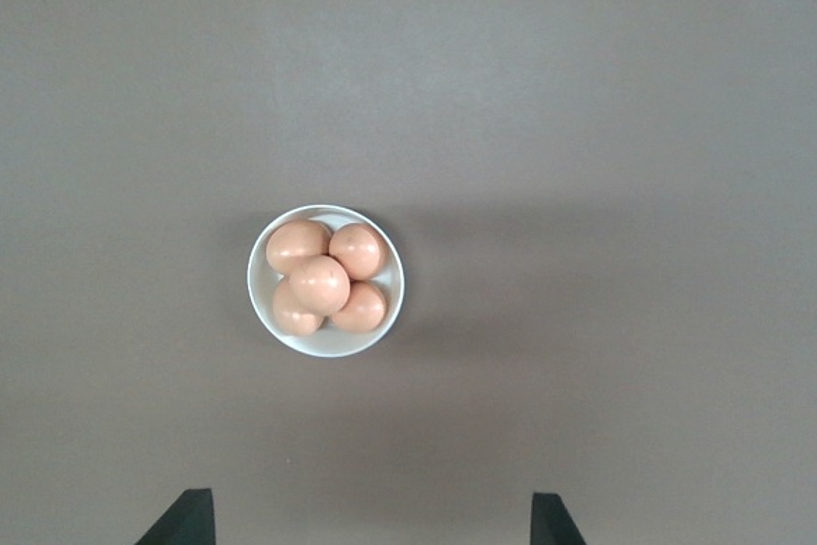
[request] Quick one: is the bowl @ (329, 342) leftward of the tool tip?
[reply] Yes.
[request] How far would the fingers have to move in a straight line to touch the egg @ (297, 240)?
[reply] About 27.0 centimeters.
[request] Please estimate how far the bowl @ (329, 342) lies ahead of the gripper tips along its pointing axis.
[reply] About 27.4 centimeters.
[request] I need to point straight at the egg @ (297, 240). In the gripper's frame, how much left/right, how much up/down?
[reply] 7.3 centimeters to the left, 8.2 centimeters up.
